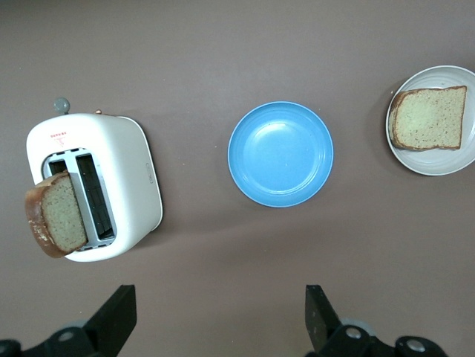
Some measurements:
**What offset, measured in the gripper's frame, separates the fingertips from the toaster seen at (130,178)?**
Left: 16.3 cm, then up: 4.1 cm, then forward: 29.5 cm

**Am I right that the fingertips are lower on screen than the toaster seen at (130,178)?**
Yes

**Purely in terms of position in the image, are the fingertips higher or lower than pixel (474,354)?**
Higher

